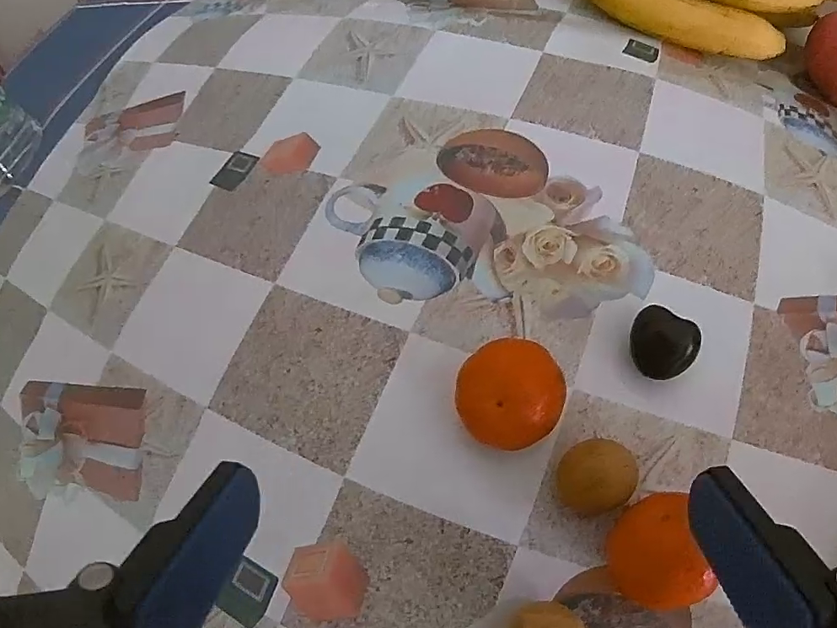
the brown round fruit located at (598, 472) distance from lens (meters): 0.16
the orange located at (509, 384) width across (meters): 0.04
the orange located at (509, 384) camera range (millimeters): 162
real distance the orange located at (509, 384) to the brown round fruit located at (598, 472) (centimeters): 4
